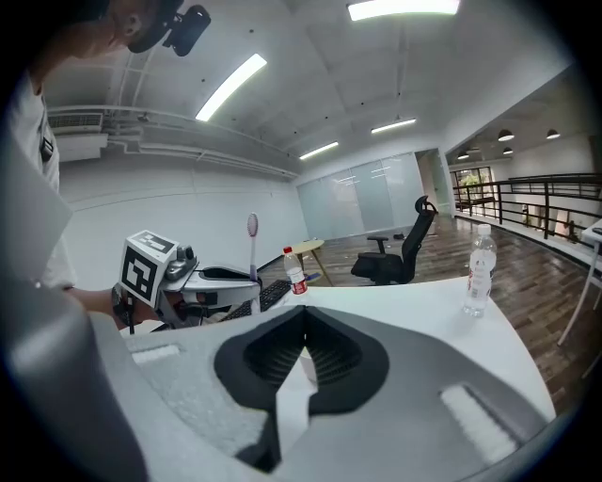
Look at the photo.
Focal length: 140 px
**Work out which of the point at 262,251 and the point at 192,184 is closer to the camera.
1: the point at 262,251
2: the point at 192,184**
2

**Work out which of the point at 372,136 and the point at 261,343 is closer to the camera.
1: the point at 261,343
2: the point at 372,136**
1

**Work out which of the point at 277,254 and the point at 356,320 is closer to the camera.
1: the point at 356,320
2: the point at 277,254**
1

**Depth to the point at 308,192, please.
1: 512 cm
2: 865 cm
3: 302 cm**
1

**Taking depth into account, what's the distance between the point at 261,343 and the point at 372,136?
1: 535 cm
2: 909 cm**
1

**dist the point at 277,254 to the point at 308,192?
1: 417 cm
2: 668 cm
3: 260 cm
4: 162 cm**
3

**Using depth, how far is the point at 192,184 from the point at 356,320?
1: 334 cm
2: 178 cm**
1

